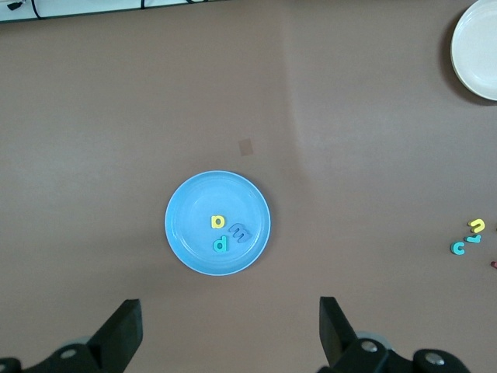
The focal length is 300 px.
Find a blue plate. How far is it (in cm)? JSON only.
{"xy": [218, 217], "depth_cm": 58.1}
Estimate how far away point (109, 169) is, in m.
0.585
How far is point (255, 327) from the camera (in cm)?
59.6
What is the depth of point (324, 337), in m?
0.138
